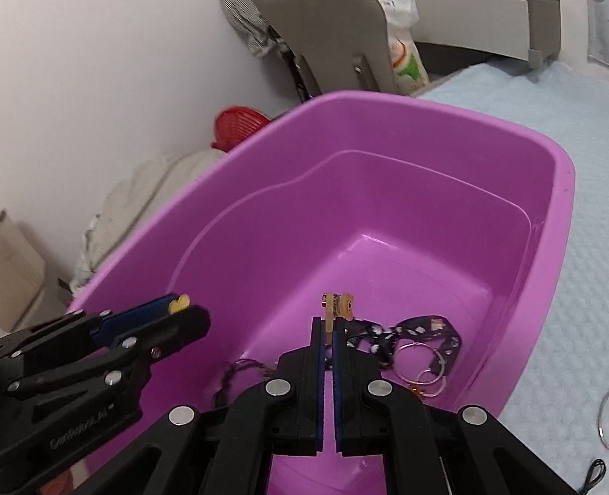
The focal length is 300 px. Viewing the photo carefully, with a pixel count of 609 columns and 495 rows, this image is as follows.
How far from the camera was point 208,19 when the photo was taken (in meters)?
0.904

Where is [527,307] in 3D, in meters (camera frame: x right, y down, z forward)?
(0.091, 0.024, 0.097)

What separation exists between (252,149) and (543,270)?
0.239 metres

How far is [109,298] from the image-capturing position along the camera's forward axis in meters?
0.208

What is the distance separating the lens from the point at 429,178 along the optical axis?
26.8 centimetres

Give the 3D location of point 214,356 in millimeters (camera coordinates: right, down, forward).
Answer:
(-101, 119, 307)

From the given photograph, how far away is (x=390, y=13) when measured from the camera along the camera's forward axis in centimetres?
56.5

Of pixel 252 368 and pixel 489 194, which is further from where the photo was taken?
pixel 252 368

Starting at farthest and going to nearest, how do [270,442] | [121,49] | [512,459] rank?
[121,49] > [270,442] > [512,459]

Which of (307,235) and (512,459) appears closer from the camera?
(512,459)

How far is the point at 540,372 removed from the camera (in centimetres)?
21.1

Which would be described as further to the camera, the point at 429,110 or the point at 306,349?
the point at 429,110

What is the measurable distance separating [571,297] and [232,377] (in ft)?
1.331

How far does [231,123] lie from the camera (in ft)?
3.287

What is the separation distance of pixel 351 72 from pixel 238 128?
1.484 feet

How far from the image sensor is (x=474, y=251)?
0.273 metres

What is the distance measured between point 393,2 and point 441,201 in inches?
25.42

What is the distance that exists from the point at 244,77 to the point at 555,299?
1300 millimetres

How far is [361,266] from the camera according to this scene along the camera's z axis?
0.362 meters

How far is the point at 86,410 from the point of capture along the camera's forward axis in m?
0.067

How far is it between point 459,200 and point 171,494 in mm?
291

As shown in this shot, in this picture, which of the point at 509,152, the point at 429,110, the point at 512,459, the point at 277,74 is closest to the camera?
the point at 512,459

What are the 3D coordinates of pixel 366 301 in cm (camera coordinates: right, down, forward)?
(6.9, 6.0, 33.0)
